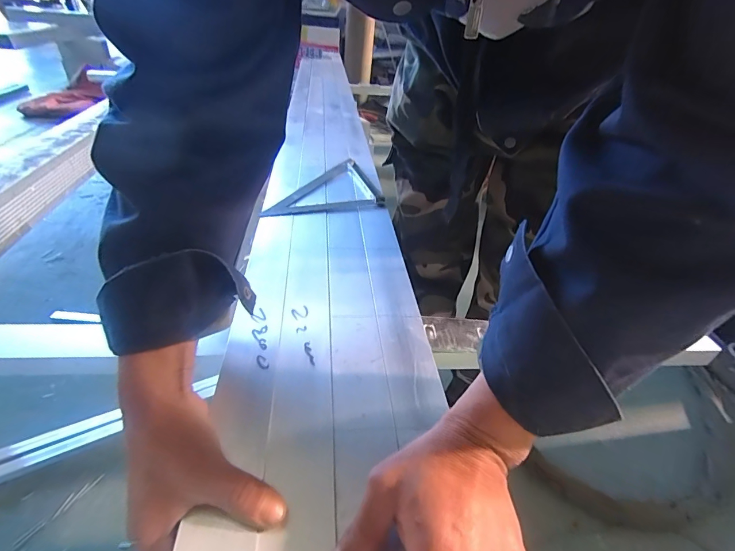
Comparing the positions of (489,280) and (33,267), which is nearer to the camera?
(489,280)

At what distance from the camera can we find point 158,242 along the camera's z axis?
27.3 centimetres

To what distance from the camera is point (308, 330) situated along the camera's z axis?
38.9 cm

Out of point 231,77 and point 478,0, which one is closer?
point 478,0

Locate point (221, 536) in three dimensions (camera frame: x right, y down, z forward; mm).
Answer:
(-93, 167, 242)

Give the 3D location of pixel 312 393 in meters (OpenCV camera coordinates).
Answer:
(-0.048, 0.103, 0.330)

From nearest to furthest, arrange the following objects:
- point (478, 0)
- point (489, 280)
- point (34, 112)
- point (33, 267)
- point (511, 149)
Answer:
point (478, 0) → point (511, 149) → point (489, 280) → point (33, 267) → point (34, 112)

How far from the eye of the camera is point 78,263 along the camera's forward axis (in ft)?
4.07

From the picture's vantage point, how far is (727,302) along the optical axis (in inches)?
8.34

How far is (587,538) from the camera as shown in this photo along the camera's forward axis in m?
0.71

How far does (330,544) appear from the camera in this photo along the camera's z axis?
242mm

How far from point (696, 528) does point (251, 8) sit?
103.6 cm

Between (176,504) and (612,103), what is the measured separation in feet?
1.28

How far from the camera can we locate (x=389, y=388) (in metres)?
0.34

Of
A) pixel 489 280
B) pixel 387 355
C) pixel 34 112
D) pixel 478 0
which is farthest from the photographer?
pixel 34 112

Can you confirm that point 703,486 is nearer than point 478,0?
No

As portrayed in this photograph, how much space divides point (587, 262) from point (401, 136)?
0.42m

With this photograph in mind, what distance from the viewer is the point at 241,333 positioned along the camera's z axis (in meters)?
0.38

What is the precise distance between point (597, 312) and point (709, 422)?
3.264 ft

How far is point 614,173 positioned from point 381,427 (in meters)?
0.25

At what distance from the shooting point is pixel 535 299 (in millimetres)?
242

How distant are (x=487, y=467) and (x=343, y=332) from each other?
0.618ft

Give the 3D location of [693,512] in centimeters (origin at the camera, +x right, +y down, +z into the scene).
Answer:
(61.1, 44.5, 71.2)
